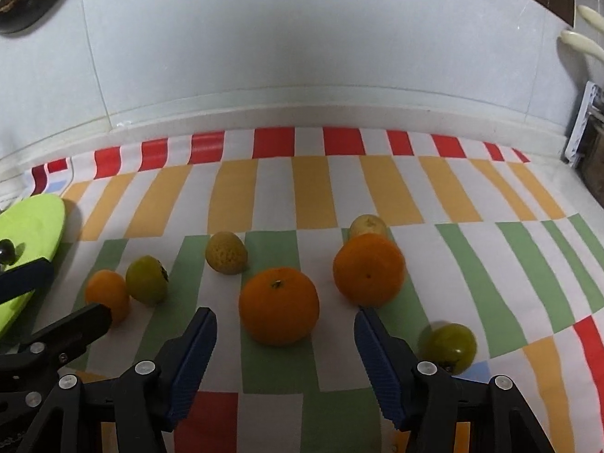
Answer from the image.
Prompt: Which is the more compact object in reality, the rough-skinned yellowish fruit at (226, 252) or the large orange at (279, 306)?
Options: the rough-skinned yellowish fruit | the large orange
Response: the rough-skinned yellowish fruit

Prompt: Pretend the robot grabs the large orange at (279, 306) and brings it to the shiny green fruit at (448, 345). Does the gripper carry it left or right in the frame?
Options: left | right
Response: right

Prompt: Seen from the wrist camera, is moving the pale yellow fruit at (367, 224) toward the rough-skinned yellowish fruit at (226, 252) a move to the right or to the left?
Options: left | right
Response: left

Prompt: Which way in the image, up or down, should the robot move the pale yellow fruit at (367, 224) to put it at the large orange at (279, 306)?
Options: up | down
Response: down

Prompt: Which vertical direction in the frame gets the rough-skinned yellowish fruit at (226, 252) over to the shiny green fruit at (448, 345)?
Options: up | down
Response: down

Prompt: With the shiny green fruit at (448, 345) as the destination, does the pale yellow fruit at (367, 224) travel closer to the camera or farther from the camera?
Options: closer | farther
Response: closer

